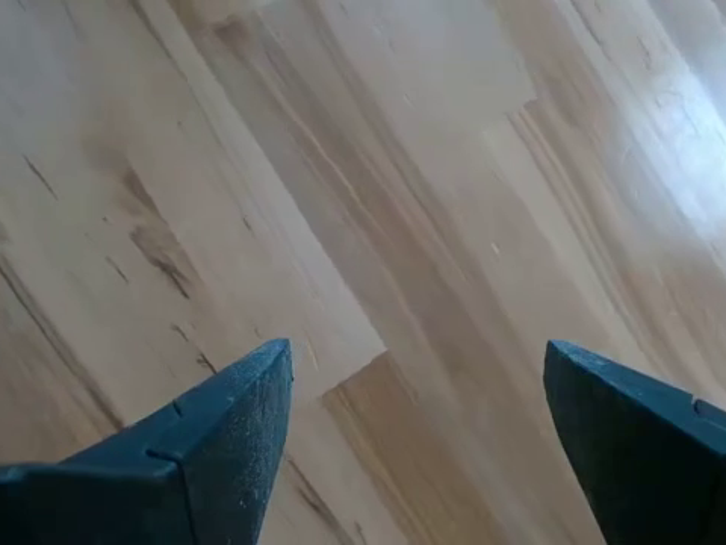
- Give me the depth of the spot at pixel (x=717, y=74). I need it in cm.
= 25.8
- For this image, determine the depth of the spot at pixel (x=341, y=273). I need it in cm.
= 18.9
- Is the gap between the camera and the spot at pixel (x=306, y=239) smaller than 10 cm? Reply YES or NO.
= NO.
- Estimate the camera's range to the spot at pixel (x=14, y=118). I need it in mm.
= 171
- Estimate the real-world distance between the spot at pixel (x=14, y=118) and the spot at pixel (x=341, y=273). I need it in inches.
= 4.9
